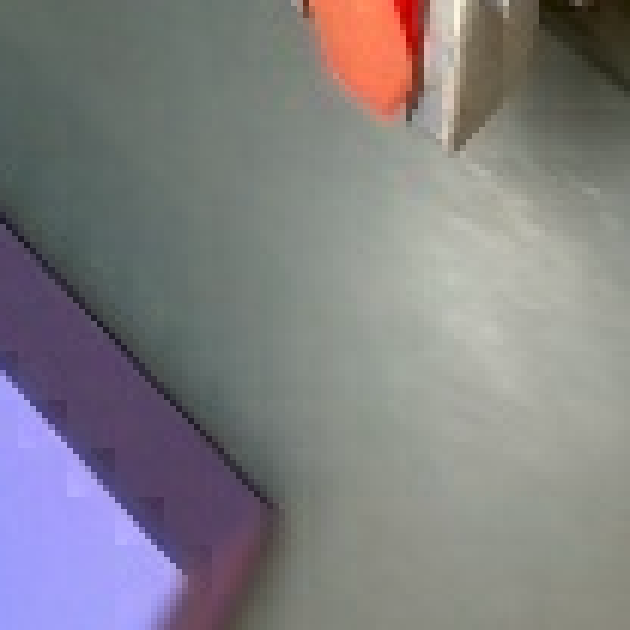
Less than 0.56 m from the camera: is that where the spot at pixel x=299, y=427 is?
yes
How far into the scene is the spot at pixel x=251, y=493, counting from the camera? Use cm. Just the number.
26.2
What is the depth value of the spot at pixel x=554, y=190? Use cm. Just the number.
23.2
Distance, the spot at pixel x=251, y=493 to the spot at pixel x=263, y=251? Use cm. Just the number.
4.9
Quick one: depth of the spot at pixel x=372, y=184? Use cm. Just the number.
24.9
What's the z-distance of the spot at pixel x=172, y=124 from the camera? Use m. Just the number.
0.271
